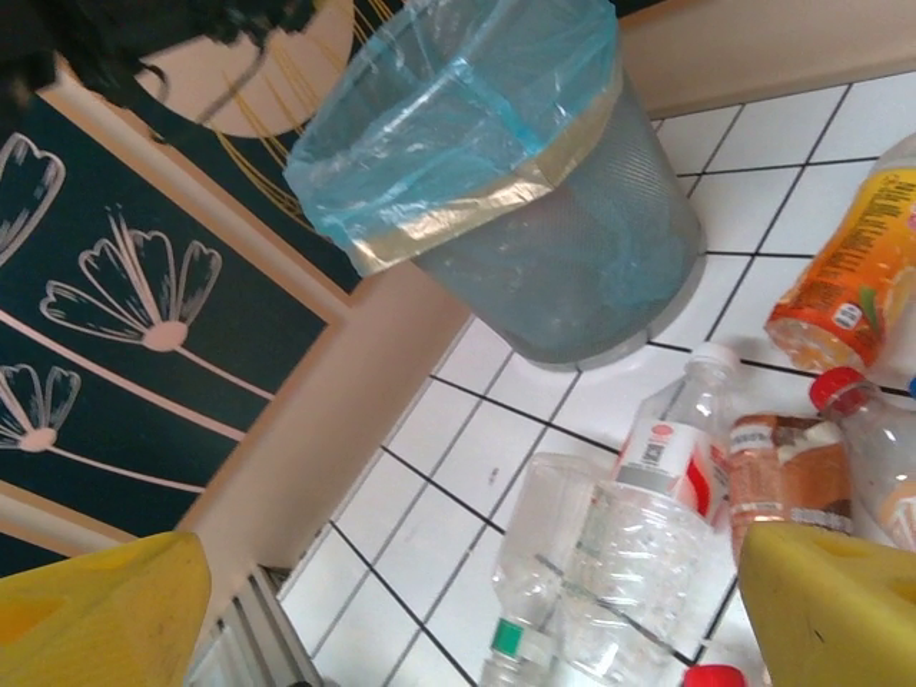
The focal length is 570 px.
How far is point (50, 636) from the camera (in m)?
0.06
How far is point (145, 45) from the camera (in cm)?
26.5
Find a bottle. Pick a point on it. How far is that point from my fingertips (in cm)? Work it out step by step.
Where the fingertips would meet: at (470, 558), depth ≈ 9.3 cm
Bottle: at (637, 551), depth ≈ 34.6 cm
Ahead = object depth - fingertip depth = 34.6 - 9.3 = 25.3 cm
Right of the fingertips ≈ 10.9 cm
Down from the fingertips ≈ 9.0 cm
Total distance = √(ahead² + right² + down²) = √(25.3² + 10.9² + 9.0²) = 29.0 cm
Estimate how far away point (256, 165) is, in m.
0.60
